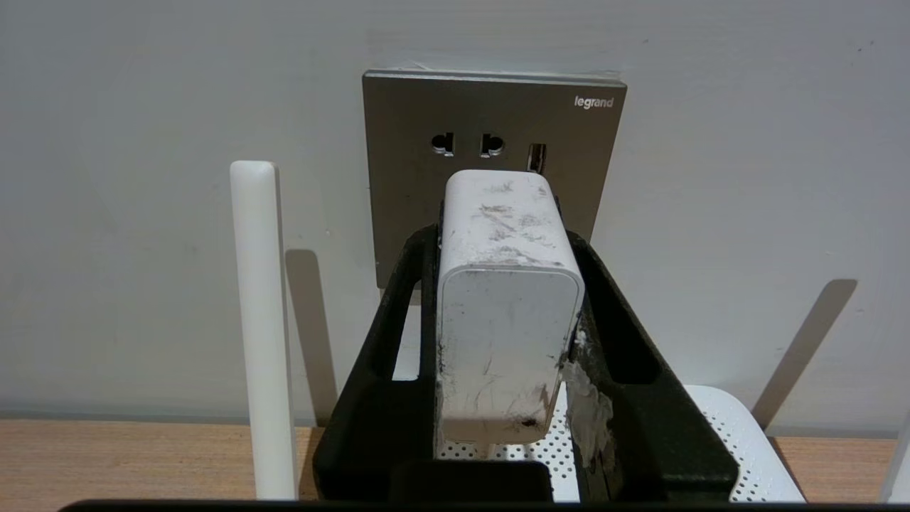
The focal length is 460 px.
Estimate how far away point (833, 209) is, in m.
0.183
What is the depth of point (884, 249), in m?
0.196
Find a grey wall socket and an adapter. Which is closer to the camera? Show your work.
Grey wall socket: at (412, 178), depth ≈ 16.4 cm
Adapter: at (505, 299), depth ≈ 9.5 cm
Comparison: 9.5 < 16.4
Answer: adapter
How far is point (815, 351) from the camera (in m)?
0.229
